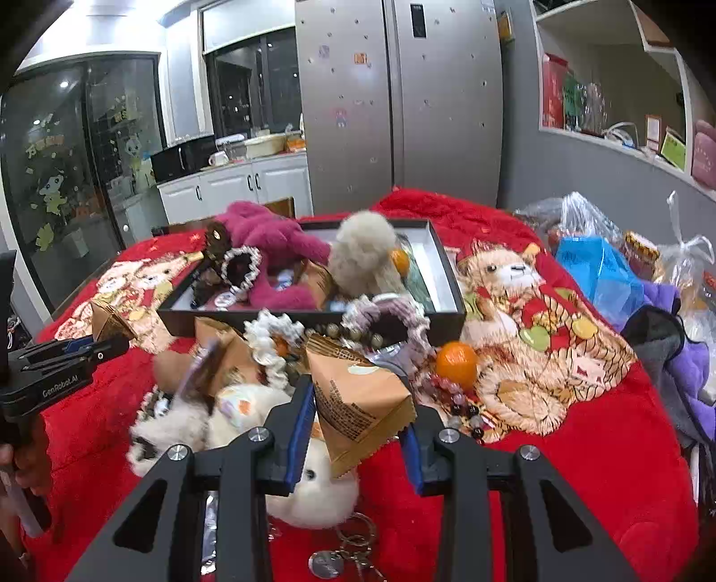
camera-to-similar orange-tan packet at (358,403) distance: 8.9 cm
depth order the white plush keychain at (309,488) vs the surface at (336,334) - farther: the surface at (336,334)
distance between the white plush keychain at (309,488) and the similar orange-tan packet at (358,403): 6.3 cm
